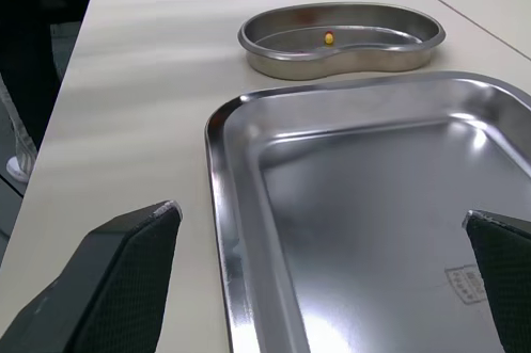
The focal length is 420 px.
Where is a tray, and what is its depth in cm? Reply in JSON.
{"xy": [306, 53], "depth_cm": 32.0}
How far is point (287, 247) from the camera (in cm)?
20.4
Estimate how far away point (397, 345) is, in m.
0.167
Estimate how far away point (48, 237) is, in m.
0.211
